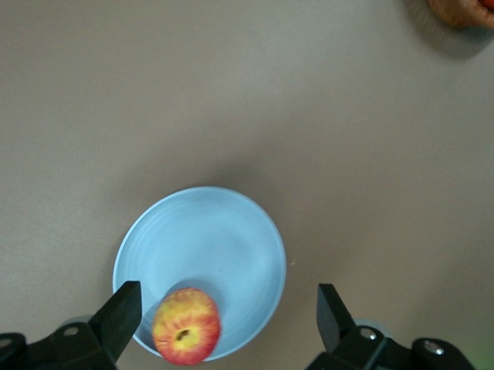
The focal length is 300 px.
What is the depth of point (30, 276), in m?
0.31
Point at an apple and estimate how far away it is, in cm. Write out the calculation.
Position in the image: (186, 329)
Edge pixels: (152, 326), (220, 326)
Apparent span = 220 - 152 = 68 px
Real span ~ 6.9 cm
Depth = focal length * real span / apparent span = 300 * 6.9 / 68 = 30.4 cm
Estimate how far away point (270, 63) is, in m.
0.41
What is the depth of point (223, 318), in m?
0.37
